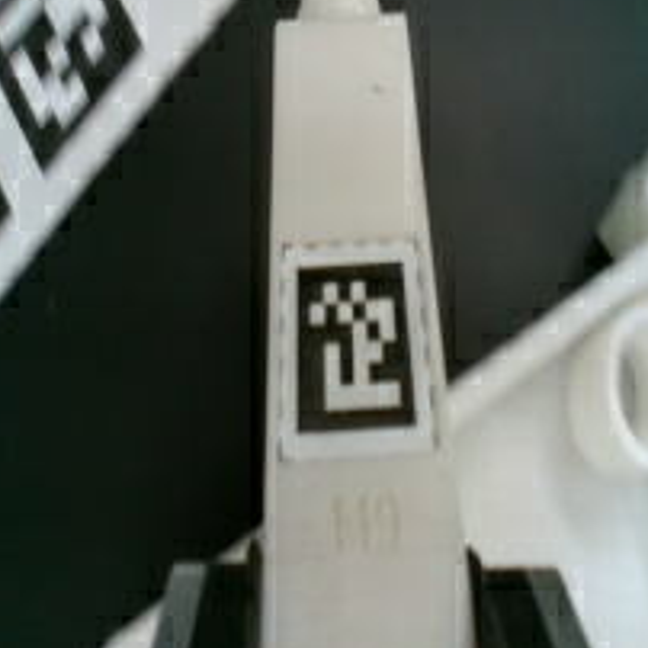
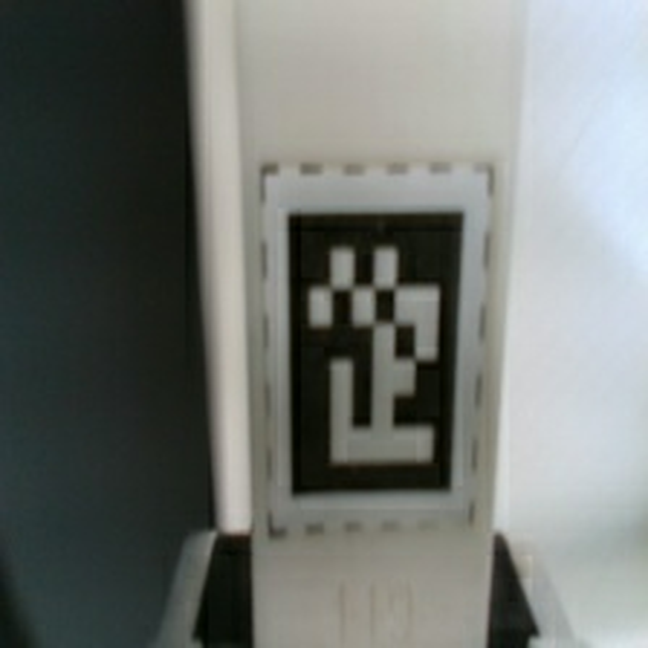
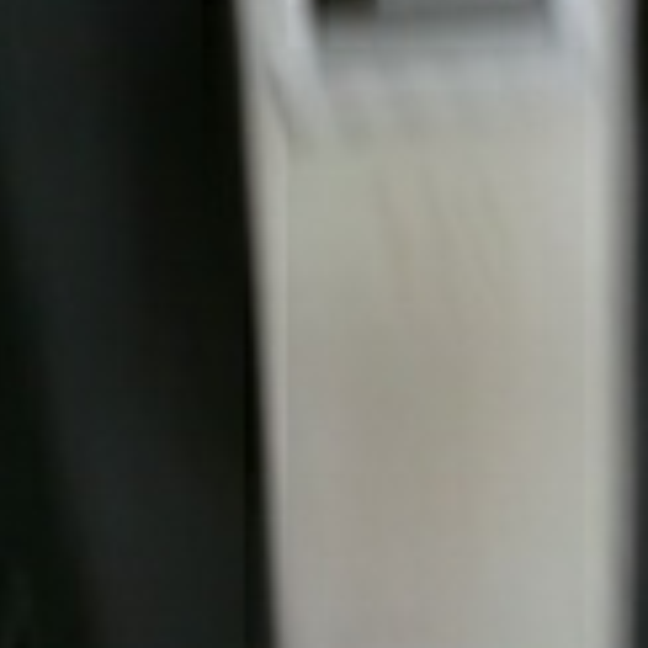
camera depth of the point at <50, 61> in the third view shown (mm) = 96
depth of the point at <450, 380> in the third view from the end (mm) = 193
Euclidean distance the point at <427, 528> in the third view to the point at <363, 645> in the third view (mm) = 9
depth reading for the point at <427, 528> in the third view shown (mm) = 77
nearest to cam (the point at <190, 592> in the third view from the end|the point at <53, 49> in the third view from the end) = point at <190, 592> in the third view from the end
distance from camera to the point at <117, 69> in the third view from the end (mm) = 203
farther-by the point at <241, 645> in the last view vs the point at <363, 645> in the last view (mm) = 33
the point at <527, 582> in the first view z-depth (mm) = 81
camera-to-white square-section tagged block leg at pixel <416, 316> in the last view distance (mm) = 73
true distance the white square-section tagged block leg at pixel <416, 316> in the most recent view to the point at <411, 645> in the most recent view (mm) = 18
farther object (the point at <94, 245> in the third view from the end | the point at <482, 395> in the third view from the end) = point at <94, 245> in the third view from the end
